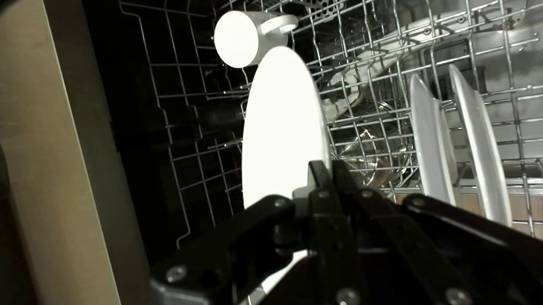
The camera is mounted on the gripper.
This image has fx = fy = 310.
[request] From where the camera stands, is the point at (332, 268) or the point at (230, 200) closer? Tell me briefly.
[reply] The point at (332, 268) is nearer the lens.
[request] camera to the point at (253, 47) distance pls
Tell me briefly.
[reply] The depth is 46.3 centimeters.
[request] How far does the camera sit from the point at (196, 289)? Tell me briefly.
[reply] It's roughly 8.4 centimeters from the lens.
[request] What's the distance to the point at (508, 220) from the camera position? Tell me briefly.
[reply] The point at (508, 220) sits about 23.9 centimeters away.
